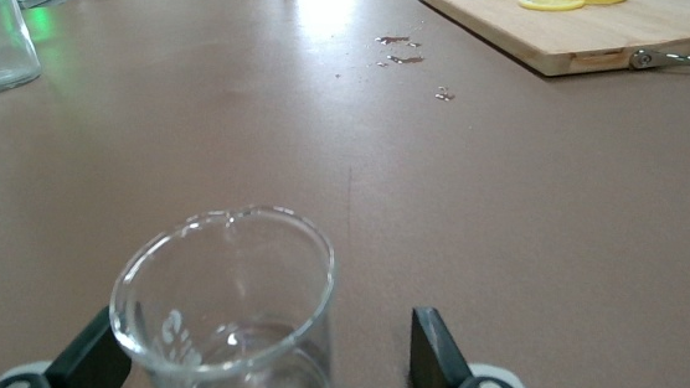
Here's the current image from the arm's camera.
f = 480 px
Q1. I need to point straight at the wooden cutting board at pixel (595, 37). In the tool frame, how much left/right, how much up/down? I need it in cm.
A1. It's 22.7 centimetres right and 11.6 centimetres up in the gripper's frame.

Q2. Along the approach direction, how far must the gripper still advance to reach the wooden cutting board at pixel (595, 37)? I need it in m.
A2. Approximately 0.203 metres.

